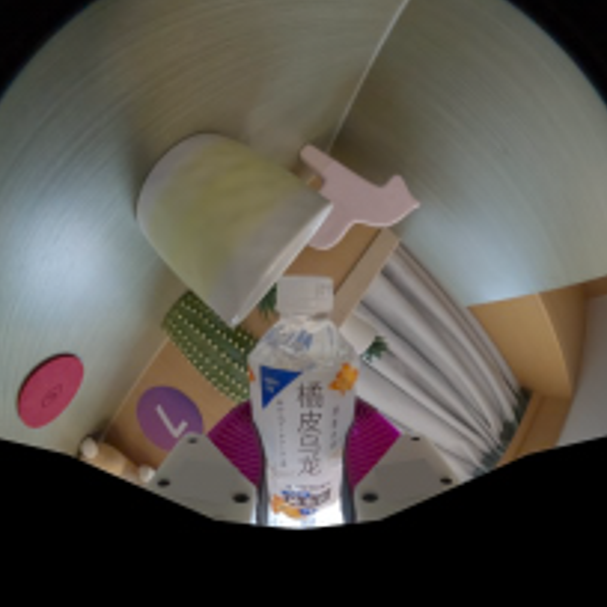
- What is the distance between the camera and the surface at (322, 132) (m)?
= 0.284
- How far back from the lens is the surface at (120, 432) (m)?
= 0.312
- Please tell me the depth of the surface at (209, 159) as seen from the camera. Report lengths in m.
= 0.104
